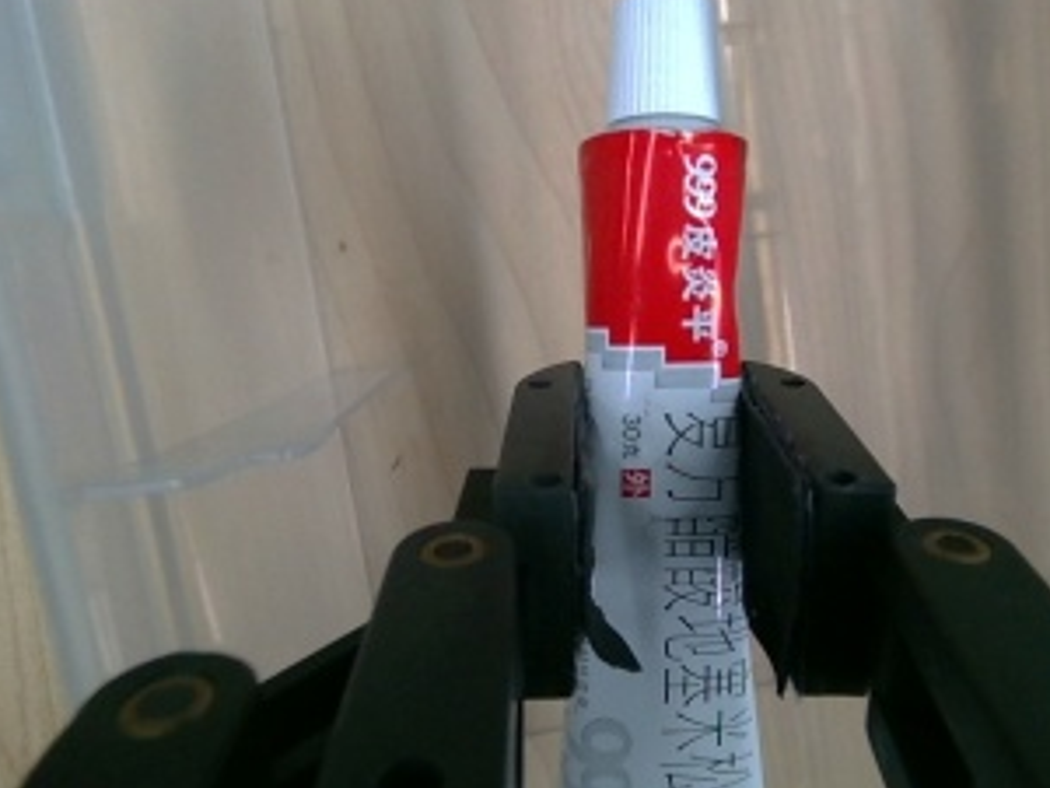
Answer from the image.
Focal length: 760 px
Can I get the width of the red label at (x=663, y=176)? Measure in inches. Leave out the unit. 0.8
